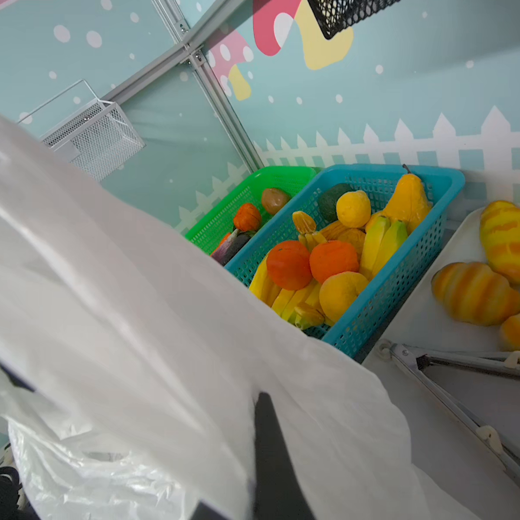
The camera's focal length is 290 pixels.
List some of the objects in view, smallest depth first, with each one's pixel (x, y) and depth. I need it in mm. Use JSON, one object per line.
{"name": "yellow lemon", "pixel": [339, 291], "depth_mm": 358}
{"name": "blue plastic basket", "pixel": [391, 286], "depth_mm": 371}
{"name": "yellow banana", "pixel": [397, 234], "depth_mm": 377}
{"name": "yellow banana", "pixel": [375, 235], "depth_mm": 403}
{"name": "orange fruit", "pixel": [327, 260], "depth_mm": 418}
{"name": "orange fruit", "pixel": [288, 265], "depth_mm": 455}
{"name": "yellow lemon", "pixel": [353, 209], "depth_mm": 464}
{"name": "yellow banana", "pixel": [283, 297], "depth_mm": 484}
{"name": "yellow banana", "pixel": [259, 286], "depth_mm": 497}
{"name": "green plastic basket", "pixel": [207, 234], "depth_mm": 760}

